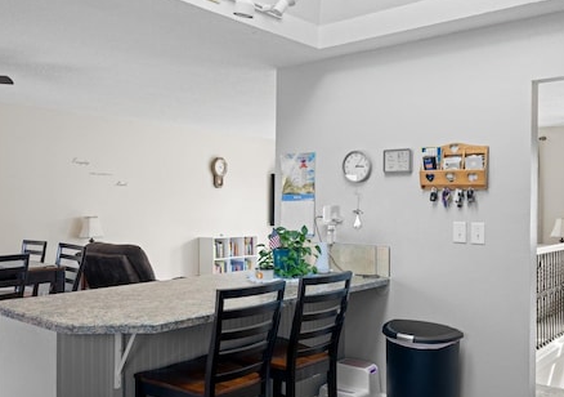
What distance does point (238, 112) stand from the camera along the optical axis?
235 inches

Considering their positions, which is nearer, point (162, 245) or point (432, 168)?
point (432, 168)

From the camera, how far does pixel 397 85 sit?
343 cm

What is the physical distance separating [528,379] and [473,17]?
184cm

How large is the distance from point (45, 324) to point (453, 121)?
231 cm

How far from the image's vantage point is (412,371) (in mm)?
2928

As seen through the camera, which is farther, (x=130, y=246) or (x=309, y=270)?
(x=130, y=246)

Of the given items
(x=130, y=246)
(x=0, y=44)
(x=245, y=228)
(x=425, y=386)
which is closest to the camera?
(x=425, y=386)

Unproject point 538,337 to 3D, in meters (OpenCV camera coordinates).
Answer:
(2.32, 1.25, 5.23)

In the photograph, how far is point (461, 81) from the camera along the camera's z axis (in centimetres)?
318

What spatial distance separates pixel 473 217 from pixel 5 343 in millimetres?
2357

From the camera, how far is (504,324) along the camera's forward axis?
2993mm

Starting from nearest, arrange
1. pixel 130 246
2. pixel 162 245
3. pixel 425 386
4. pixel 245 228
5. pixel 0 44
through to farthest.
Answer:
1. pixel 425 386
2. pixel 0 44
3. pixel 130 246
4. pixel 162 245
5. pixel 245 228

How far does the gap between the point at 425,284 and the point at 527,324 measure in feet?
1.88

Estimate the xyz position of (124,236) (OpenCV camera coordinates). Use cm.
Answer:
(-178, 43, 646)

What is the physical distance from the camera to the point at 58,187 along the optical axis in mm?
5821

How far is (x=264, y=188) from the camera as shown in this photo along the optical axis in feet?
27.8

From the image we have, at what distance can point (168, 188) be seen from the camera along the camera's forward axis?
6.99m

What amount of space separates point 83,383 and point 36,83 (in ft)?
10.5

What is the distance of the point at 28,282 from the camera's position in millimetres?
3811

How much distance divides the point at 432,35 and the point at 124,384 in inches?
94.5

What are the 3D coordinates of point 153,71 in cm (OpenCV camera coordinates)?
(-93, -92, 420)
